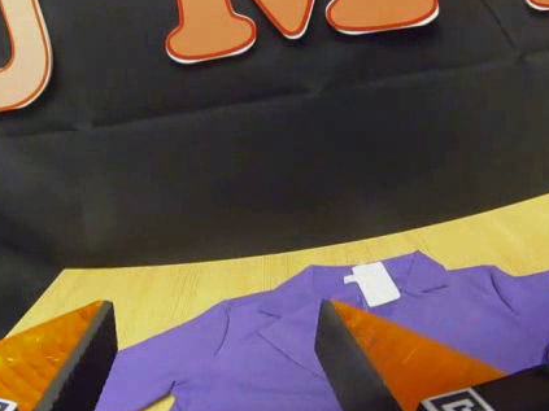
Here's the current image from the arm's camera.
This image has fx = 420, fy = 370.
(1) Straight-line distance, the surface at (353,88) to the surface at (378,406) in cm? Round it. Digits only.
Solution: 56
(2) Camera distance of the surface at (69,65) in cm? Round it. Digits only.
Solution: 55
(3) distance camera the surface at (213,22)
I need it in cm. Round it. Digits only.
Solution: 51
